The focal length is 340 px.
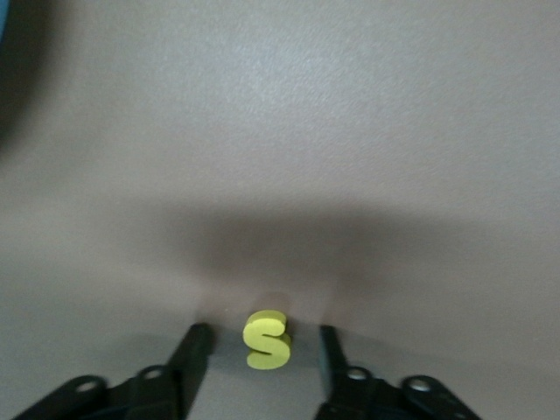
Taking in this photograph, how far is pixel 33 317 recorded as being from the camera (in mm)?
155

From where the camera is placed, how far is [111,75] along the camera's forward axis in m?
0.135

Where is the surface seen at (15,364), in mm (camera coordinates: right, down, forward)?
(-126, 71, 159)

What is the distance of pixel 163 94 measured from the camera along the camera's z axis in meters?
0.136

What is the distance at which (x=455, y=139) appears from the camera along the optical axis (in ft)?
0.440

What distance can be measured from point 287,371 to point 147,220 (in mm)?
92

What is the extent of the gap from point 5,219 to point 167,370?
101mm

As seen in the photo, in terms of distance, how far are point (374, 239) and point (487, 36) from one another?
0.088 meters

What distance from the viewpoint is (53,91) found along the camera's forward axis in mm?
136

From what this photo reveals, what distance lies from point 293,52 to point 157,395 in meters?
0.128

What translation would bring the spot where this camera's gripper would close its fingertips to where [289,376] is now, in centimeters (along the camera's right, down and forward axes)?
(1.3, 1.2, -0.9)

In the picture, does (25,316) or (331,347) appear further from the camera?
(25,316)

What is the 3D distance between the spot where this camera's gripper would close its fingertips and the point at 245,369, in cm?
1.5

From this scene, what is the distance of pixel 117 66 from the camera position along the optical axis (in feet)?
0.440

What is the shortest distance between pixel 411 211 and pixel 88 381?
13.2 centimetres

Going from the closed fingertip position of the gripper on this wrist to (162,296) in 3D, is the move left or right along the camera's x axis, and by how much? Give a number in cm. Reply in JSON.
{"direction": "left", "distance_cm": 4.3}

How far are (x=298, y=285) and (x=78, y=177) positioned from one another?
10.5 cm

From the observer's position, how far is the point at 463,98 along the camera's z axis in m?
0.131

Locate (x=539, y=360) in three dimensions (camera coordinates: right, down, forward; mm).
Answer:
(114, 65, 149)

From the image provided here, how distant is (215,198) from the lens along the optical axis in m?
0.142

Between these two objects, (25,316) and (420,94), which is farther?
(25,316)

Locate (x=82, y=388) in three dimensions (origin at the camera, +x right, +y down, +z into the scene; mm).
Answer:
(-62, 54, 104)

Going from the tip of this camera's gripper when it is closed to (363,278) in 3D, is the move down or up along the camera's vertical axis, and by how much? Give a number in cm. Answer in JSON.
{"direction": "up", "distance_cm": 3.4}

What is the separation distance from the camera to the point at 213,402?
0.158 meters
